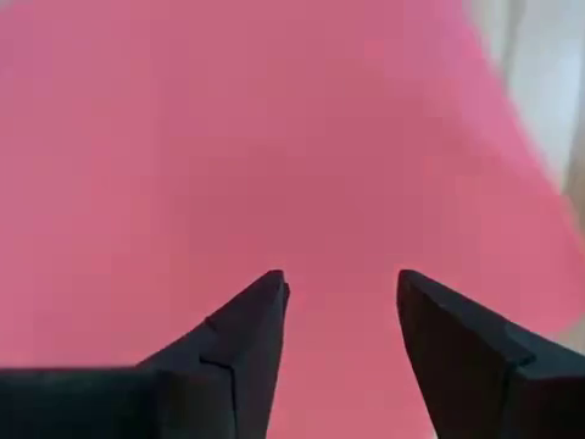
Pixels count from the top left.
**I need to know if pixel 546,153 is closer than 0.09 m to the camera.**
no

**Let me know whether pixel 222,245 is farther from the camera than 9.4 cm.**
yes

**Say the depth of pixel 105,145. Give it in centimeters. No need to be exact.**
15 cm

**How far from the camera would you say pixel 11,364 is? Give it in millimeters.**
146 mm

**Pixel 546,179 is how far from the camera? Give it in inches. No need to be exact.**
7 in

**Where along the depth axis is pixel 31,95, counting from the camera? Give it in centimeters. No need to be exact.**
14 cm

